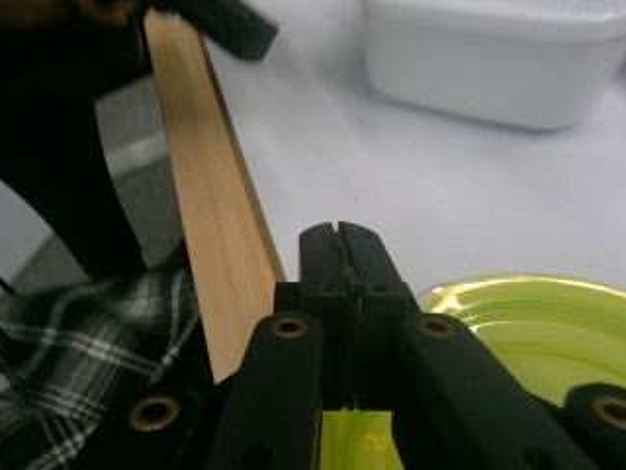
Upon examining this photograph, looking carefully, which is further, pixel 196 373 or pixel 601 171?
pixel 196 373

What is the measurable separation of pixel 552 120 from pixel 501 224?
0.198 ft

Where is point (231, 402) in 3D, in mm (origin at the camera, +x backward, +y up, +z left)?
(-56, -22, 11)

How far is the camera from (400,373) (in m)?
0.072

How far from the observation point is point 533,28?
0.550 feet

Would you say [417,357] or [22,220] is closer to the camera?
[417,357]

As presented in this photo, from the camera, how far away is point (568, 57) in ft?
0.576

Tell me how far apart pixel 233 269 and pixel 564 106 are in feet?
0.578

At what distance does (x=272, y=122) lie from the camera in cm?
25.1

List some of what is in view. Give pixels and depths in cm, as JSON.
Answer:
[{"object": "lid", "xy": [570, 331], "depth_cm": 15.8}]

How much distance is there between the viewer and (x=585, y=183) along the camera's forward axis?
0.196 meters

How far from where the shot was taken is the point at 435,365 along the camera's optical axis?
0.063 meters

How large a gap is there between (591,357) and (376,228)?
0.096m

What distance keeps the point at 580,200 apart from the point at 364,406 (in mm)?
163

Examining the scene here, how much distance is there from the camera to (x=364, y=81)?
25.6cm

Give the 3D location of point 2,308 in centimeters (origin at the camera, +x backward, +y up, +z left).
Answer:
(-28.6, -5.1, 21.5)

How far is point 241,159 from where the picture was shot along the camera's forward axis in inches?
9.71

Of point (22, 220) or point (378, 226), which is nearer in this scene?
point (378, 226)
